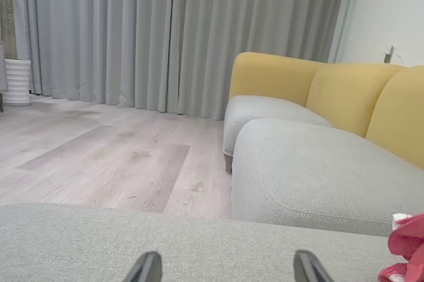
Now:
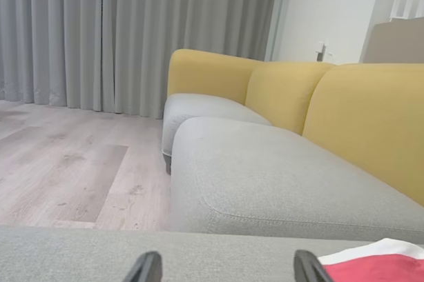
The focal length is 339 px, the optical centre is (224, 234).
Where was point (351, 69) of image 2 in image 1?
[421, 72]
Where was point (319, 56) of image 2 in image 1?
[387, 57]
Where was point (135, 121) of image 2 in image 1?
[197, 122]
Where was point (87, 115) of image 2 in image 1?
[153, 116]
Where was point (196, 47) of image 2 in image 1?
[259, 49]
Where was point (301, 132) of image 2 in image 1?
[365, 134]
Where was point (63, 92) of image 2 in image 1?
[131, 93]
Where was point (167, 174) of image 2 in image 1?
[227, 173]
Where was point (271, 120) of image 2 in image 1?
[332, 122]
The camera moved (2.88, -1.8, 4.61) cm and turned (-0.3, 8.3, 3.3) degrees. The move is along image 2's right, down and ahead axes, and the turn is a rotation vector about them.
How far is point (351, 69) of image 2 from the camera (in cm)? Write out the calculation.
Match in image 1: (421, 72)
Lens distortion: small
With the camera's turn undone = (421, 72) rotated by (0.3, -8.3, -3.3) degrees = (352, 72)
Disparity in y = 72 - 69 = 3 px, too small to triangulate
Depth ≈ 133.2 cm
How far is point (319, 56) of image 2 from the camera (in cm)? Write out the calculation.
Match in image 1: (387, 57)
Lens distortion: small
With the camera's turn undone = (387, 57) rotated by (0.3, -8.3, -3.3) degrees = (321, 57)
Disparity in x = 321 - 319 = 2 px, too small to triangulate
Depth ≈ 217.1 cm
